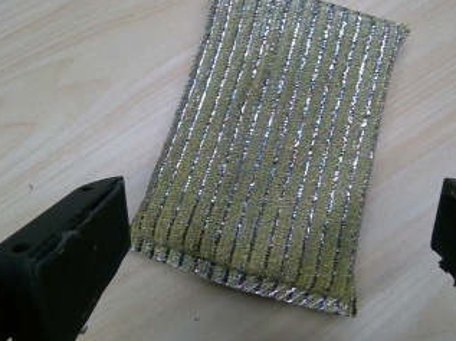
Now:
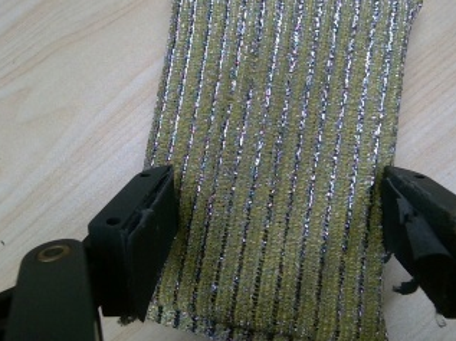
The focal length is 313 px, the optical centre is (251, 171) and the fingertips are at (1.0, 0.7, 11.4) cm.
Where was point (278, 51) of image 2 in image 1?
[292, 51]
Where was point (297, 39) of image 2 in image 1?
[308, 45]
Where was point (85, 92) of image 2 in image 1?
[120, 69]
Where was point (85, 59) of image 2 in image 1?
[124, 41]
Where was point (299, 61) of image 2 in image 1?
[309, 61]
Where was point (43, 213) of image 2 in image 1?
[71, 165]
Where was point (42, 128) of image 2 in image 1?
[78, 94]
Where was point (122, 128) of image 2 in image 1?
[150, 102]
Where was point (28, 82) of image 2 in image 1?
[71, 54]
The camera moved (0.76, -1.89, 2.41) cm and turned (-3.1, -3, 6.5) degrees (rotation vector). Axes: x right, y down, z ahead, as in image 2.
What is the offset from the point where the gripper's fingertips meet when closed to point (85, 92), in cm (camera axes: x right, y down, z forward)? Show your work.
Match in image 1: (120, 69)
Lens distortion: small
Corrected for the turn = (120, 69) rotated by (3.1, 3, -6.5) degrees = (125, 67)
Disparity in x = 125 - 85 = 40 px
Pixels from centre = 125 - 251 = -126 px
Depth = (focal length * move right - pixels from centre * move ahead) / disparity = (313 * 0.76 - (-126) * 2.41) / 40 = (237.88 - (-303.66)) / 40 = 541.54 / 40 = 13.5 cm
Right of the camera = (x - centre x) * depth / focal length = (85 - 251) * 13.5 / 313 = -7.2 cm
Down from the camera = (y - centre y) * depth / focal length = (92 - 171) * 13.5 / 313 = -3.4 cm
Offset = (right, down, depth) - fingertips = (-7.2, -3.4, 13.5) - (1.0, 0.7, 11.4) = (-8.2, -4.1, 2.1) cm
Would closing now pinch that exact spot? no
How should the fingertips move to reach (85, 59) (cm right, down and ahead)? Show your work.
Match in image 1: (124, 41)
Lens distortion: small
Corrected for the turn = (124, 41) rotated by (3.1, 3, -6.5) degrees = (125, 38)
Disparity in x = 125 - 85 = 40 px
Pixels from centre = 125 - 251 = -126 px
Depth = (focal length * move right - pixels from centre * move ahead) / disparity = (313 * 0.76 - (-126) * 2.41) / 40 = (237.88 - (-303.66)) / 40 = 541.54 / 40 = 13.5 cm
Right of the camera = (x - centre x) * depth / focal length = (85 - 251) * 13.5 / 313 = -7.2 cm
Down from the camera = (y - centre y) * depth / focal length = (59 - 171) * 13.5 / 313 = -4.8 cm
Offset = (right, down, depth) - fingertips = (-7.2, -4.8, 13.5) - (1.0, 0.7, 11.4) = (-8.2, -5.5, 2.1) cm
Would closing now pinch that exact spot? no
